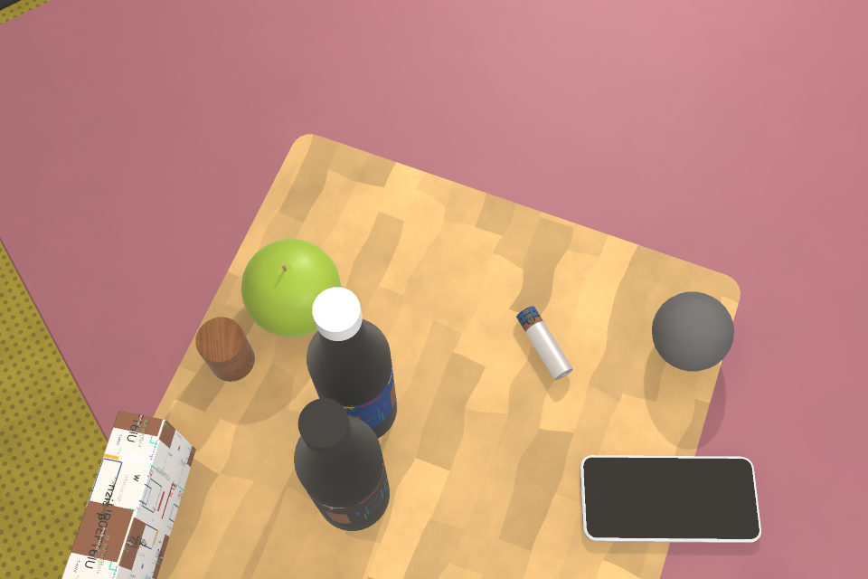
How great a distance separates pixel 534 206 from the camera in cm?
88.0

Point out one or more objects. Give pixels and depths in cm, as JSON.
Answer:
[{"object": "phone", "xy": [669, 498], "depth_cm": 76.9}, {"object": "ball", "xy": [693, 331], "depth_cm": 76.5}]

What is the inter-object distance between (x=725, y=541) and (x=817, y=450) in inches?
4.56

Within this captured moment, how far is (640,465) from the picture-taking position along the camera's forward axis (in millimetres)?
780

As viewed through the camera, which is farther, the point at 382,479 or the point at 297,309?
the point at 297,309

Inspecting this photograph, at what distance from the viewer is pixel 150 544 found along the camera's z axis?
721mm

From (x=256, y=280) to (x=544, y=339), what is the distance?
247mm

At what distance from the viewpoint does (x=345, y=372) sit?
646mm

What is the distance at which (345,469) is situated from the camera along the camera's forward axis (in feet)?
2.016

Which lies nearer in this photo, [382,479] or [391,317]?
[382,479]

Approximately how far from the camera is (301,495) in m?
0.778

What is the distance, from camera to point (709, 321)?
766 mm

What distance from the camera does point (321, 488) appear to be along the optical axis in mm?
631

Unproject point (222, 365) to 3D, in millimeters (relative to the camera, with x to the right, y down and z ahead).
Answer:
(-171, 61, 773)

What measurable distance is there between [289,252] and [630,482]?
1.099 ft

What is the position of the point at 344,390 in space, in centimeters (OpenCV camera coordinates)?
(-6.2, 7.0, 66.1)

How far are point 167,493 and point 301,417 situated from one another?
23.0 cm

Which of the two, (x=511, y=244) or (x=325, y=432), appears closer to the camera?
(x=325, y=432)
